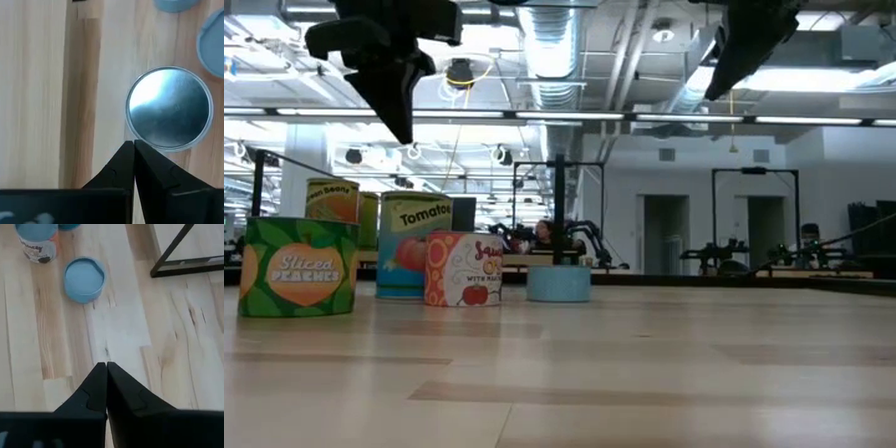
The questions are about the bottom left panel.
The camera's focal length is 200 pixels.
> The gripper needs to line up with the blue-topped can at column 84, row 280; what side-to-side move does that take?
left: 1.2 centimeters
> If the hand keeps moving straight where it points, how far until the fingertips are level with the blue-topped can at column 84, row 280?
approx. 22.6 centimeters
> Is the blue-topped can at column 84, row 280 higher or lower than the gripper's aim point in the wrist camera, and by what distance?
up: 2.9 centimeters
